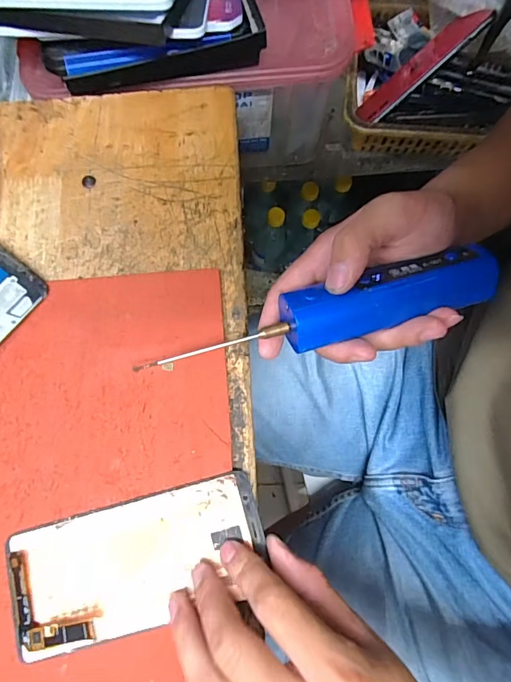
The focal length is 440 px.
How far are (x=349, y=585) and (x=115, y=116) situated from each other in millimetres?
471

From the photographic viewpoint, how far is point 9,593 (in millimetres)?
247

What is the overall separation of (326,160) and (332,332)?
0.351 meters

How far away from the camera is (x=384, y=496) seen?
1.461ft

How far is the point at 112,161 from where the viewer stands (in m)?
0.337

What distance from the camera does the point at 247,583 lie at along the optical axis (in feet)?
0.751

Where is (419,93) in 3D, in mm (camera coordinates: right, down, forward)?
(172, -262, 481)

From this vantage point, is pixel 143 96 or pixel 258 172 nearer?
pixel 143 96

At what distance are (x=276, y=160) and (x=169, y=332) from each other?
0.330 metres

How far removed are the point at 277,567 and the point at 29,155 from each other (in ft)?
1.142

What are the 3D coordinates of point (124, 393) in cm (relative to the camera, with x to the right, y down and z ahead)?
(-8.8, 3.5, 28.4)

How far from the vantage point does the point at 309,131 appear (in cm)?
49.6

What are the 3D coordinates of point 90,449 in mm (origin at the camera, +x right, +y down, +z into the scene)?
(-107, 70, 274)

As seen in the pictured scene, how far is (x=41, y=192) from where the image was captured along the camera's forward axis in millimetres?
327

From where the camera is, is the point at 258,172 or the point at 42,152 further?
the point at 258,172

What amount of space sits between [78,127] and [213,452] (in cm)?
27.8

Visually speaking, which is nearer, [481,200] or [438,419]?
[481,200]

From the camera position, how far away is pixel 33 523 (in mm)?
259

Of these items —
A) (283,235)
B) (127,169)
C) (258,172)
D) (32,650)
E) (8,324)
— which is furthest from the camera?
(283,235)

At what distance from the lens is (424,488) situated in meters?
0.412

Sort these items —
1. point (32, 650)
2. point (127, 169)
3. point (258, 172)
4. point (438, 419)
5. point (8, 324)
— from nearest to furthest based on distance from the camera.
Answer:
point (32, 650) < point (8, 324) < point (127, 169) < point (438, 419) < point (258, 172)

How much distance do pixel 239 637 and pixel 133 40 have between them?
39.2 cm

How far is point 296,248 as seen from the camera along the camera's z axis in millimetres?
885
